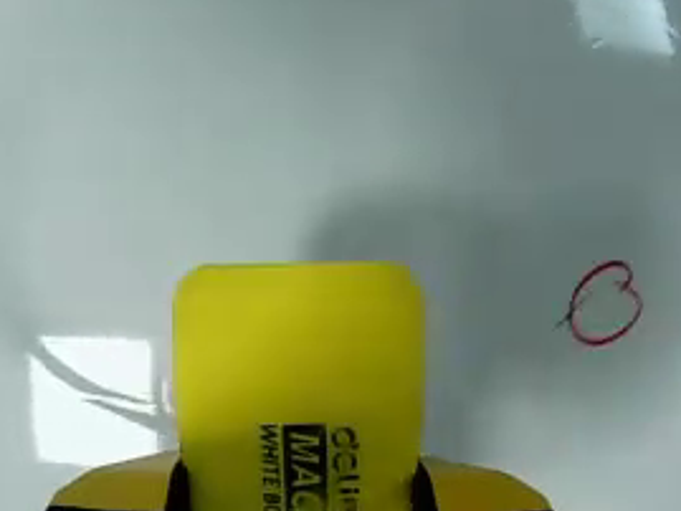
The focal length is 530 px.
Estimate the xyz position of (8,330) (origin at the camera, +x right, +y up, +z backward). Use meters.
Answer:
(-0.123, -0.029, -0.171)

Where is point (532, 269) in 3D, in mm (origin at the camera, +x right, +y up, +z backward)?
(69, -5, -182)

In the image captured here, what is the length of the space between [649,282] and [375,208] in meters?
0.113

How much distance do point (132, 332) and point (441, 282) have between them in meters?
0.108

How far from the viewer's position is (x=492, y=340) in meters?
0.180

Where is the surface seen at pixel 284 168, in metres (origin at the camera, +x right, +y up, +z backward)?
(-0.019, 0.030, -0.179)

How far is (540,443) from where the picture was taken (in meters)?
0.180

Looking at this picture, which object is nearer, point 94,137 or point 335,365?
point 335,365

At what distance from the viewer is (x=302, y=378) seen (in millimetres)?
96

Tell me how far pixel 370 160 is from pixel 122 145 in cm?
8.8

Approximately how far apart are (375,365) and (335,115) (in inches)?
4.24

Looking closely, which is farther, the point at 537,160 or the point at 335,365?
the point at 537,160

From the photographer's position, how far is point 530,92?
7.26 inches

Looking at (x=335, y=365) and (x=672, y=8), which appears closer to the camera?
(x=335, y=365)

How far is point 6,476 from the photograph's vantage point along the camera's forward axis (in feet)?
0.553

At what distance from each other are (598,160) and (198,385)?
0.542 feet

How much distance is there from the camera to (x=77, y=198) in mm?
174

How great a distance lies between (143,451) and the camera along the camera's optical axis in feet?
0.566

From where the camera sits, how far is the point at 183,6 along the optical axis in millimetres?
179

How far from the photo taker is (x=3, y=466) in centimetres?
16.9

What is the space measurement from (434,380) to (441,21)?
130 mm
